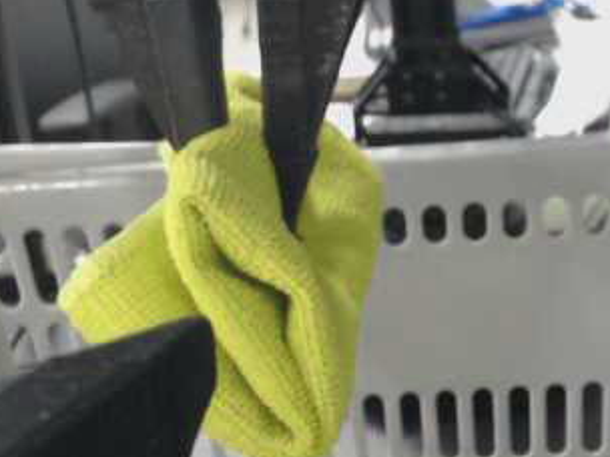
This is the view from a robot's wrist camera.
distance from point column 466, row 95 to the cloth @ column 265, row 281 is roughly 493 mm
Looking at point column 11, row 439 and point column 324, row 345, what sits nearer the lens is point column 11, row 439.
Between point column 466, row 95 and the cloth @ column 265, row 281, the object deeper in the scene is point column 466, row 95.
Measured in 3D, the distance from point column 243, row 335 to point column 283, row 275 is 15 mm.
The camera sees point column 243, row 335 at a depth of 277 mm.
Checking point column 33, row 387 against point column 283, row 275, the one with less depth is point column 33, row 387.
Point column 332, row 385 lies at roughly 280 mm from the camera.
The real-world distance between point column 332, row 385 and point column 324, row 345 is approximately 9 mm.
